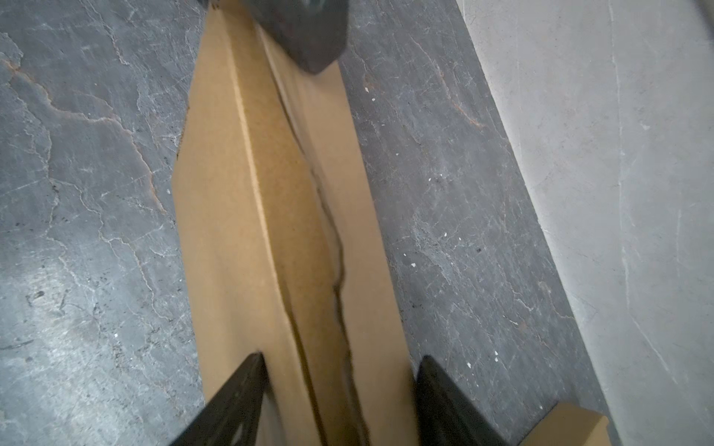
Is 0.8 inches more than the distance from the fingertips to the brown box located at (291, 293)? No
